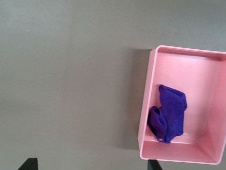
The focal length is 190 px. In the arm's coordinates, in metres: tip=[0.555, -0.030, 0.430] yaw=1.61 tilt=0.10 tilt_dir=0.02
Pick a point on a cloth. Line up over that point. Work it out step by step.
Cloth: at (169, 114)
Spot straight below the gripper: (102, 85)
Offset right in the picture ~ 0.200 m
Offset up in the picture ~ -0.082 m
Picture right, in the arm's axes = (cos(yaw), sin(yaw)) = (cos(1.61), sin(1.61)) = (-0.039, 0.999)
Picture up, in the arm's axes = (-sin(yaw), cos(yaw)) = (-0.999, -0.039)
Move = offset right * picture right + offset up * picture up = 0.200 * (-0.039, 0.999) + (-0.082) * (-0.999, -0.039) = (0.074, 0.203) m
Target = tip + move = (0.555, -0.030) + (0.074, 0.203) = (0.629, 0.173) m
Length of the move = sqrt(0.074**2 + 0.203**2) = 0.216 m
Lined up before the move (within 0.02 m)? 0.216 >= 0.02, so no
